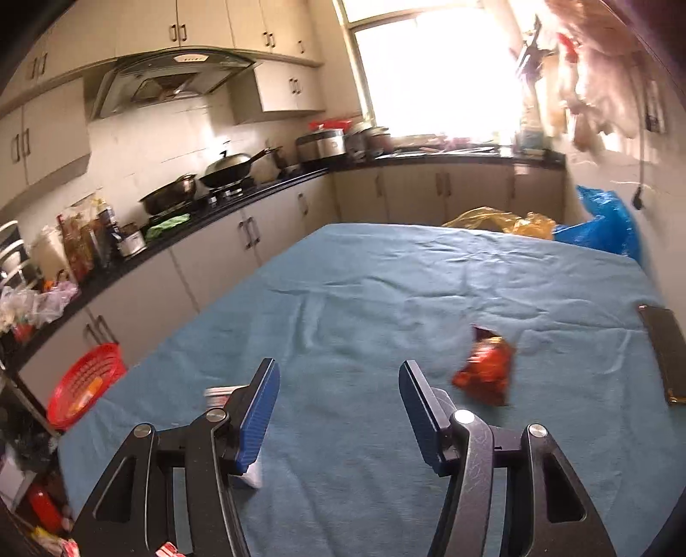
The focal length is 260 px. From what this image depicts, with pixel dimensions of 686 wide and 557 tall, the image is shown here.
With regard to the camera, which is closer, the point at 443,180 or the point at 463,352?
the point at 463,352

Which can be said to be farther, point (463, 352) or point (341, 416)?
point (463, 352)

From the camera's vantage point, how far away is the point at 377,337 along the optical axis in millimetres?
262

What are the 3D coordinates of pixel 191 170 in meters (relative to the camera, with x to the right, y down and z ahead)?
(-0.896, -0.770, 1.300)

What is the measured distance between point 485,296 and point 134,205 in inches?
61.16

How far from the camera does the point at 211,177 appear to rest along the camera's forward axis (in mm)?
1182

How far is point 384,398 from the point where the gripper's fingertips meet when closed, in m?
0.092

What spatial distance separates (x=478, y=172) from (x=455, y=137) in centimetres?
54.5

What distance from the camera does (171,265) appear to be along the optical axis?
2.761 feet

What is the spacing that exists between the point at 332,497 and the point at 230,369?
6.83 inches

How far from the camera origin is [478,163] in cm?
111.5

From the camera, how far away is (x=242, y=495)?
0.140 metres

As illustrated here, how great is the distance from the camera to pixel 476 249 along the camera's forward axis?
1.250 feet

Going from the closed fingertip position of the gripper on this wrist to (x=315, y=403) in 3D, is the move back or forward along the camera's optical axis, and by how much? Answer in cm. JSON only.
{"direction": "forward", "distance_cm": 7.8}

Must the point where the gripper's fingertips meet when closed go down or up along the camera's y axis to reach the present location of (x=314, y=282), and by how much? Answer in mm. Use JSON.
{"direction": "up", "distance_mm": 57}

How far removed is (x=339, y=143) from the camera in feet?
5.038

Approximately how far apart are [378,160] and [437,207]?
44.3cm

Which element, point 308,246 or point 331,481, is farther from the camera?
point 308,246

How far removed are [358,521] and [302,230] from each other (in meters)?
1.453

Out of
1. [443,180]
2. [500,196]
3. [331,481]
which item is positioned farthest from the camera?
[443,180]

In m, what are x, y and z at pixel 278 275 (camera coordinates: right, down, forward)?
(-0.099, -0.034, 0.430)

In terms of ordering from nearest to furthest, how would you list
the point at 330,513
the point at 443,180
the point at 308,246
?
the point at 330,513
the point at 308,246
the point at 443,180

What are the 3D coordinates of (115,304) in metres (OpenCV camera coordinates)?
(-0.758, 0.031, 0.659)

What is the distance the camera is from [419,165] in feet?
4.246

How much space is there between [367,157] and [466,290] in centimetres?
163.6

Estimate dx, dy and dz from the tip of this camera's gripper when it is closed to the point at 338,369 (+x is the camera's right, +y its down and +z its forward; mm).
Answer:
(-1, 32, 108)

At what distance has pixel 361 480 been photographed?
5.67 inches
